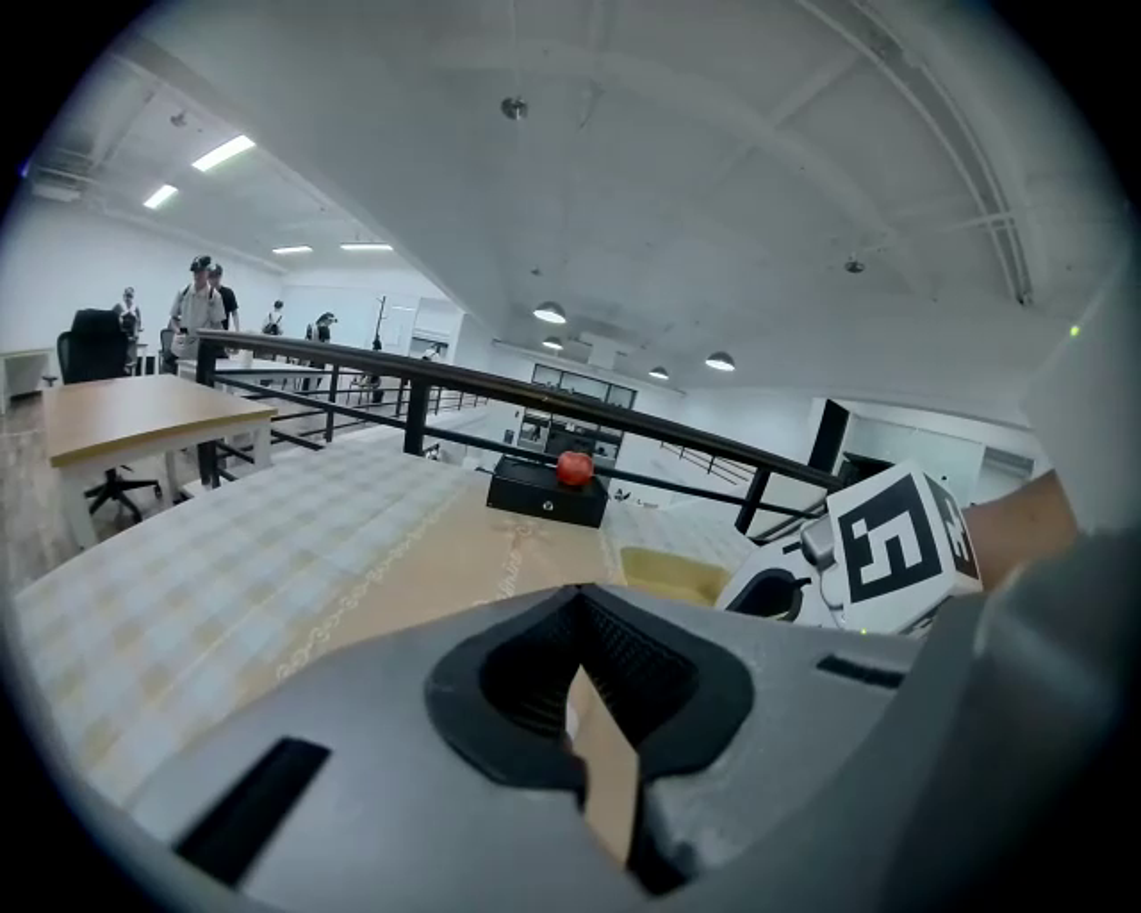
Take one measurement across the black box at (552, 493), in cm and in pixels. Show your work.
Actual size ≈ 24.1 cm
Edge pixels: (490, 480), (605, 504)
Size in pixels = √((605 − 490)² + (504 − 480)²) = 117 px
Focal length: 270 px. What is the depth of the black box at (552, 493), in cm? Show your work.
Depth = focal length × actual size ÷ size in pixels = 270 × 24.1 ÷ 117 = 55.6 cm
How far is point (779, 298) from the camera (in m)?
3.239
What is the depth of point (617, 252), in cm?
355.3
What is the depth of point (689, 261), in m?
3.303
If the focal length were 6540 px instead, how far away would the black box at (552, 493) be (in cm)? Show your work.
Depth = focal length × actual size ÷ size in pixels = 6540 × 24.1 ÷ 117 = 1347.1 cm
